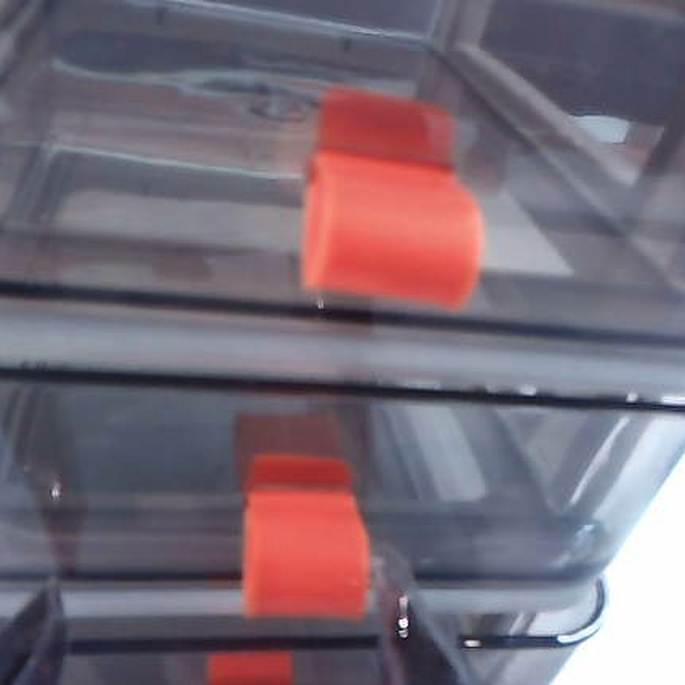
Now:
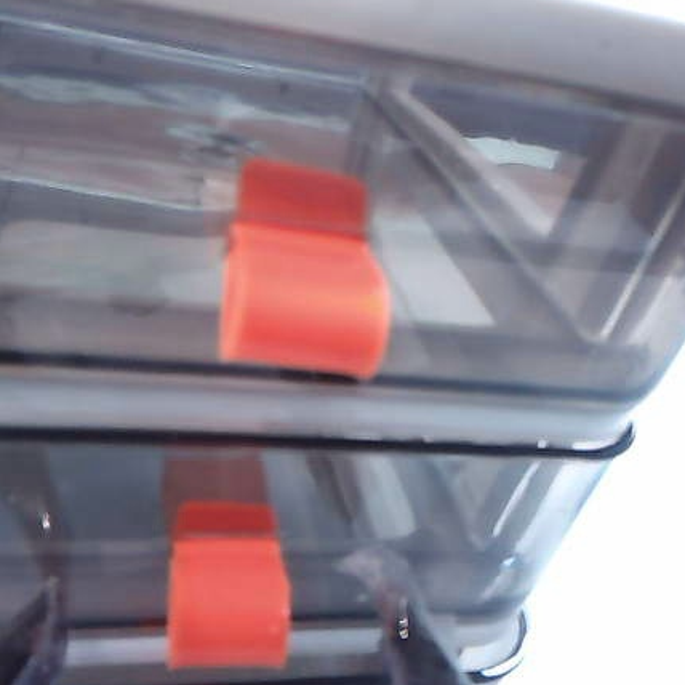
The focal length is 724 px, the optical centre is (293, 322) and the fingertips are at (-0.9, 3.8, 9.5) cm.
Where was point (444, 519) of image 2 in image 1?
[518, 483]
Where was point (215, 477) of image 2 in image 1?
[289, 432]
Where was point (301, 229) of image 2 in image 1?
[386, 158]
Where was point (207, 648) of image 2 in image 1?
[284, 598]
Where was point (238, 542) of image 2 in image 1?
[314, 494]
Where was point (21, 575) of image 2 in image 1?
[97, 523]
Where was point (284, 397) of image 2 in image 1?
[363, 342]
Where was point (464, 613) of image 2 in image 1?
[541, 579]
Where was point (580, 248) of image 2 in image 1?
[667, 202]
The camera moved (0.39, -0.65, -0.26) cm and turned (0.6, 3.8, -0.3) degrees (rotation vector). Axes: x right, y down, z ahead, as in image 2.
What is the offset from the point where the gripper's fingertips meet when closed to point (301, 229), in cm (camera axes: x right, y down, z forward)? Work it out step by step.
Same point in image 1: (386, 158)
Lens distortion: small
With the camera's turn undone = (386, 158) rotated by (-0.6, -3.8, 0.3) degrees = (338, 167)
Disparity in y = 167 - 229 = -62 px
Pixels from centre = 167 - 322 = -155 px
Depth = (focal length * move down - pixels from centre * move ahead) / disparity = (724 * (-0.65) - (-155) * (-0.26)) / (-62) = (-470.6 - 40.3) / (-62) = -510.9 / (-62) = 8.2 cm
Right of the camera = (x - centre x) * depth / focal length = (301 - 293) * 8.2 / 724 = 0.1 cm
Down from the camera = (y - centre y) * depth / focal length = (229 - 322) * 8.2 / 724 = -1.1 cm
From the fingertips = (right, down, depth) - fingertips = (0.1, -1.1, 8.2) - (-0.9, 3.8, 9.5) = (1.0, -4.9, -1.3) cm
Would the fingertips close on that exact spot? no
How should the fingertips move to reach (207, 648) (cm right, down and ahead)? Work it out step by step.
Same point in image 1: (284, 598)
Lens distortion: small
With the camera's turn undone = (284, 598) rotated by (-0.6, -3.8, 0.3) degrees = (234, 607)
Disparity in y = 607 - 648 = -41 px
Pixels from centre = 607 - 322 = 285 px
Depth = (focal length * move down - pixels from centre * move ahead) / disparity = (724 * (-0.65) - 285 * (-0.26)) / (-41) = (-470.6 - (-74.1)) / (-41) = -396.5 / (-41) = 9.7 cm
Right of the camera = (x - centre x) * depth / focal length = (207 - 293) * 9.7 / 724 = -1.2 cm
Down from the camera = (y - centre y) * depth / focal length = (648 - 322) * 9.7 / 724 = 4.4 cm
From the fingertips = (right, down, depth) - fingertips = (-1.2, 4.4, 9.7) - (-0.9, 3.8, 9.5) = (-0.3, 0.6, 0.2) cm
Would the fingertips close on that exact spot? yes
